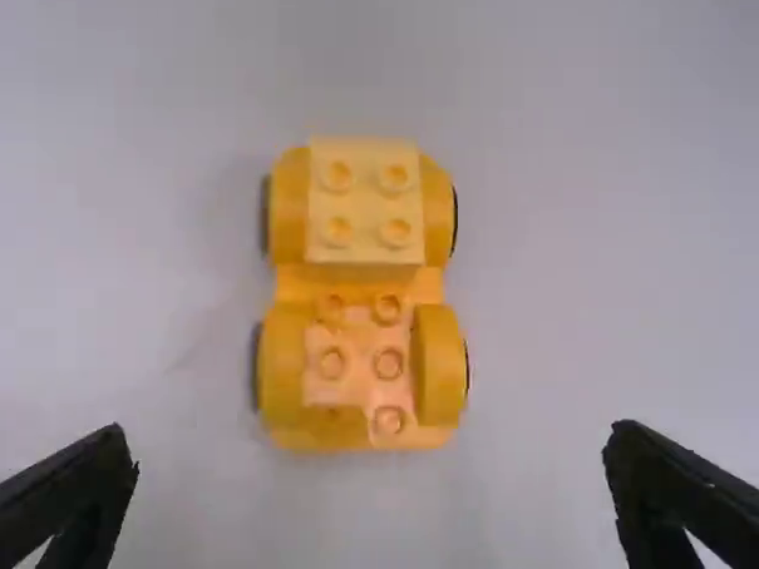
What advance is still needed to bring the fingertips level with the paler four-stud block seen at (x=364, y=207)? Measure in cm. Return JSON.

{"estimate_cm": 6.9}

